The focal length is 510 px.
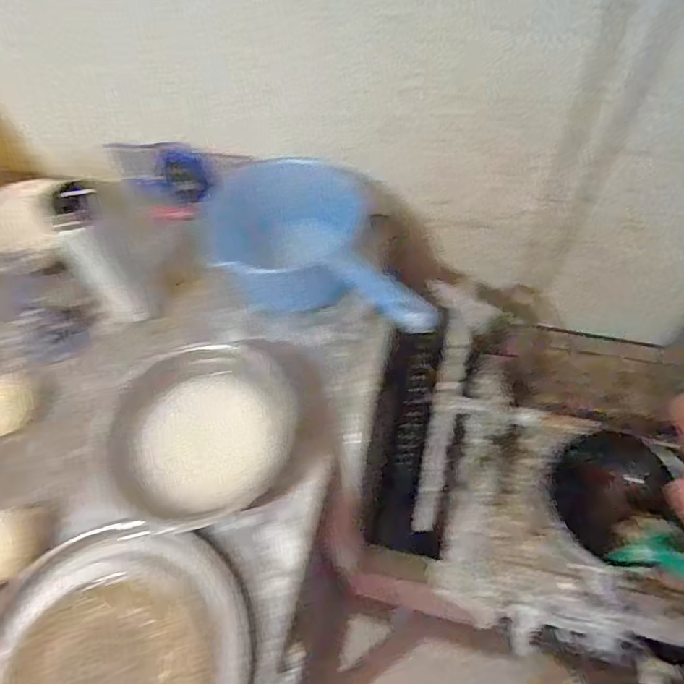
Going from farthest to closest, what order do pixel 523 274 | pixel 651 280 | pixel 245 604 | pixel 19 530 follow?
pixel 523 274 > pixel 651 280 > pixel 19 530 > pixel 245 604

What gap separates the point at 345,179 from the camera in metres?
0.650

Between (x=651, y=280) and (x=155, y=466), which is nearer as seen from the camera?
(x=155, y=466)

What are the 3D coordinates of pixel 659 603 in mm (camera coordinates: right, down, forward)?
(348, 286, 554)

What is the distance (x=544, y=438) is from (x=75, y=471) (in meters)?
0.513

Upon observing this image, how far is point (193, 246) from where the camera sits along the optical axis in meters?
0.682

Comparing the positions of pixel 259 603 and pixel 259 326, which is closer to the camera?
pixel 259 603

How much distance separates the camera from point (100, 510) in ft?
1.691

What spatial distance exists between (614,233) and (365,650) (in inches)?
39.36

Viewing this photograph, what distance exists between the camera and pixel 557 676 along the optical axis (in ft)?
3.536

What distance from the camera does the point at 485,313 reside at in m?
0.831

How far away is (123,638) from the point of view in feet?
1.490

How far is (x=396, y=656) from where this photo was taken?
3.680 ft

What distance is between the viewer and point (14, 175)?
2.587ft

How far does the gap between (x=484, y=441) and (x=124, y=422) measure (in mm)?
407

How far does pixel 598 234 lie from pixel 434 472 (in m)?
0.379

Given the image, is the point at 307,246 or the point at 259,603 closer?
the point at 259,603

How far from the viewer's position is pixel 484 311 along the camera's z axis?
2.727ft

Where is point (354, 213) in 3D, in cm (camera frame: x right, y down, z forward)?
(1.6, -16.5, 65.1)

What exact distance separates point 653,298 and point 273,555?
0.551 metres

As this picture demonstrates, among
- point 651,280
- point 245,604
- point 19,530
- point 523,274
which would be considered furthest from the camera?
point 523,274

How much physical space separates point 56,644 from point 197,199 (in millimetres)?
525

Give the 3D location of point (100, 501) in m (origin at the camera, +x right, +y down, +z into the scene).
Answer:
(-0.247, 0.163, 0.517)
